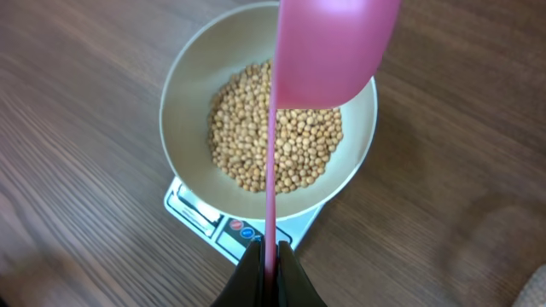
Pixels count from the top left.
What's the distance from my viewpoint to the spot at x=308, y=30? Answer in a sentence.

The spot at x=308, y=30 sits about 3.9 inches away.

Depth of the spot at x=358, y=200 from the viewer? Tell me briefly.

Close to 11.0 inches.

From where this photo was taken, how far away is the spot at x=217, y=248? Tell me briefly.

Roughly 11.6 inches from the viewpoint.

